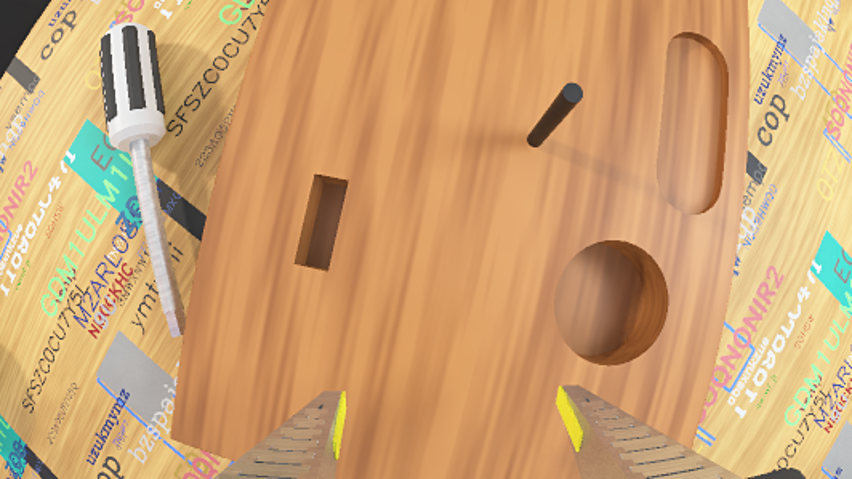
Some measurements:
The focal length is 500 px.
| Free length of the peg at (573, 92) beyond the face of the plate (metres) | 0.042 |
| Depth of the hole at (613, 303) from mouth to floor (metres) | 0.020 |
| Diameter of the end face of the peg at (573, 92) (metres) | 0.005 |
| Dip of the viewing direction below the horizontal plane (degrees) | 86 |
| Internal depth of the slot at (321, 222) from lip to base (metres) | 0.015 |
